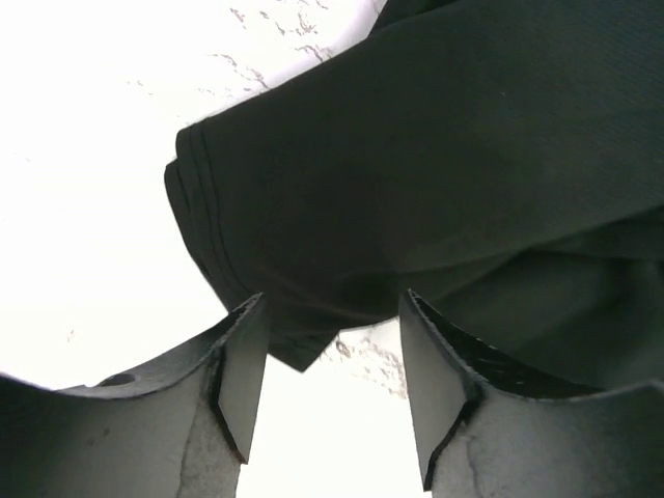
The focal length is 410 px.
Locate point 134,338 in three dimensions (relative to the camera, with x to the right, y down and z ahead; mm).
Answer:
(-106, 46, 210)

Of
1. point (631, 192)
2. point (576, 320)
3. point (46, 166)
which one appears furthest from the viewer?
point (46, 166)

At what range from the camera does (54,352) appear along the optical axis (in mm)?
220

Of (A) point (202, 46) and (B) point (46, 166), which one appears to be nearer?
(A) point (202, 46)

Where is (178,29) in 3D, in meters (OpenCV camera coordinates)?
(-0.063, -0.087, 0.159)

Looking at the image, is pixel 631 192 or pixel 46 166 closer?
pixel 631 192

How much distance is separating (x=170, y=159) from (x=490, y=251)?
137mm

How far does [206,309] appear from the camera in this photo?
0.650 ft

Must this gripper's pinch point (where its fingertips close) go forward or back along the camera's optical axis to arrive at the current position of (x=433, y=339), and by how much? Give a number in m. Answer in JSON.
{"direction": "back", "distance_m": 0.050}

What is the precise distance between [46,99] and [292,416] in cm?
18.8

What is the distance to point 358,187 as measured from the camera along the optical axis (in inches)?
5.74

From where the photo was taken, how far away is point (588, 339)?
153mm

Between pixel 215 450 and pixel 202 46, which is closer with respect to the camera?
pixel 215 450

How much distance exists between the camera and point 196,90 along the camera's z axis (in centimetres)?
16.6

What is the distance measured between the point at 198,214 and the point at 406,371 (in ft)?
0.335

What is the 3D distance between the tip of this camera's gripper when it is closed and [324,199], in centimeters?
3.8

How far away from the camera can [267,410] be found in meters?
0.213

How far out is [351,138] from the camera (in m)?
0.142

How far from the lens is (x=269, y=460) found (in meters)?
0.223

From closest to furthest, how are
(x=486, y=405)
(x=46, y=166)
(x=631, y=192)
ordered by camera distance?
(x=486, y=405) < (x=631, y=192) < (x=46, y=166)

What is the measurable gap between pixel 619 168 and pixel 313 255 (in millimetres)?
104

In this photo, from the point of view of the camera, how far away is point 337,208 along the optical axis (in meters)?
0.150

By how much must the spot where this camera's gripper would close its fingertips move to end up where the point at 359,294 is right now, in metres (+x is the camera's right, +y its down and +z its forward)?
(0.010, -0.002, 0.008)

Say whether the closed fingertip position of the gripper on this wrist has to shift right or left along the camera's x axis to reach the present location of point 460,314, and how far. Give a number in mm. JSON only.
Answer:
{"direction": "right", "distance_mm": 52}

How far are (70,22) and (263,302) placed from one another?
14.2cm

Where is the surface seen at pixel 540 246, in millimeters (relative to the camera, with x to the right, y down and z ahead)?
(75, -2, 150)

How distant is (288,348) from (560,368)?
0.113 metres
